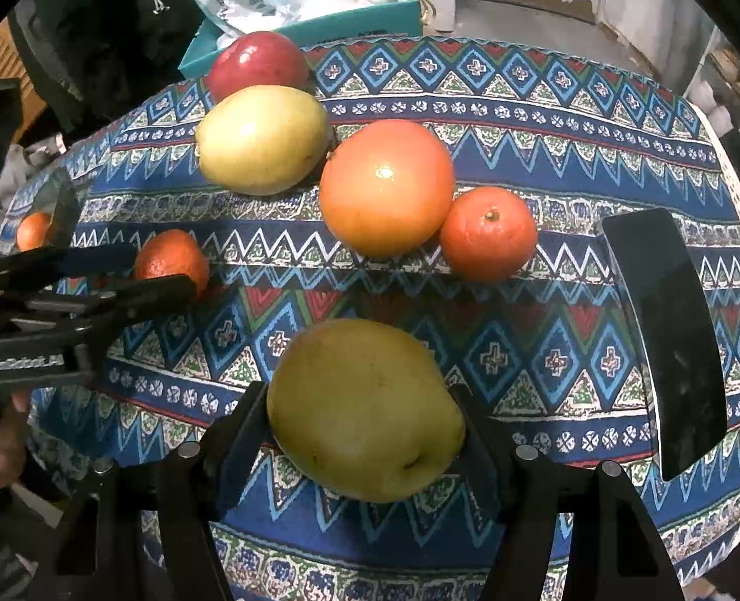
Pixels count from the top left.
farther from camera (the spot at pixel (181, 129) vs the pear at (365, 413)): The spot at pixel (181, 129).
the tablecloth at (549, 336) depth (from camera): 0.141 meters.
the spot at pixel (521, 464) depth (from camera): 0.067 meters.
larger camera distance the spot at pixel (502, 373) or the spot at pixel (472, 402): The spot at pixel (502, 373).
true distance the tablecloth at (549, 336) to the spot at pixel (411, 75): 0.198 meters.
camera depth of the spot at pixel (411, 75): 0.188 meters.
